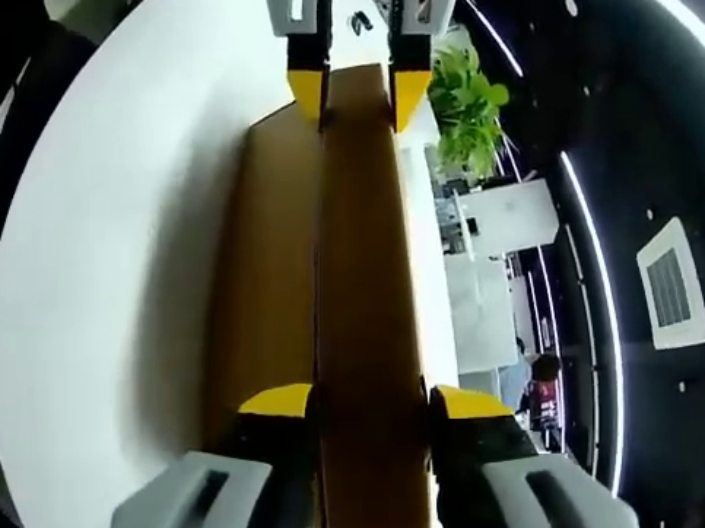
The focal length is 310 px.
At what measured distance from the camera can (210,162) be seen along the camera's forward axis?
212 mm

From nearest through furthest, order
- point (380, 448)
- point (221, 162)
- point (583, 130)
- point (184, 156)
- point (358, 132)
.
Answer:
point (380, 448), point (358, 132), point (184, 156), point (221, 162), point (583, 130)

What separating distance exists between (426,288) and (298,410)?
2.395ft

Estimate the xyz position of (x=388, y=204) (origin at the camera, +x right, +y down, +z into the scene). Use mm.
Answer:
(16, -26, 134)

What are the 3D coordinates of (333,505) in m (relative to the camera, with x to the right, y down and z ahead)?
(-0.008, 0.089, 0.087)

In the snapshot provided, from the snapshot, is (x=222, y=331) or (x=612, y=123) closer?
(x=222, y=331)

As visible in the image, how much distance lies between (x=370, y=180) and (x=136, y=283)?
0.463ft

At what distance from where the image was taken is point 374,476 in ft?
0.29

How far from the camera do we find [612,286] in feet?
9.10

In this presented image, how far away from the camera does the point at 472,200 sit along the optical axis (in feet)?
17.68

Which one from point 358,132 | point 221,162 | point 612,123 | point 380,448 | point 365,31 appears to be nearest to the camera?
point 380,448

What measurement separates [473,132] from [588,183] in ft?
11.50

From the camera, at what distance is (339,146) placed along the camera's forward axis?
0.526 ft

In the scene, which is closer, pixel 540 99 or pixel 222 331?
pixel 222 331

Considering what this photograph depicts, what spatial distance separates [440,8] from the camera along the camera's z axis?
12.0 cm

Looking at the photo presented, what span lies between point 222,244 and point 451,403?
0.613 ft

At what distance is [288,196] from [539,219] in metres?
5.93

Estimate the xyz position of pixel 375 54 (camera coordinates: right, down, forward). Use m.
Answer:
(0.075, -0.713, 0.873)

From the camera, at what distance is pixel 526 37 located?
298.5 cm

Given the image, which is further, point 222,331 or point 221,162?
point 221,162

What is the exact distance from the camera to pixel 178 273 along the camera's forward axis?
17.4cm

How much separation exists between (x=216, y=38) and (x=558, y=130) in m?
4.56

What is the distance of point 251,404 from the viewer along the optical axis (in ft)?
0.29
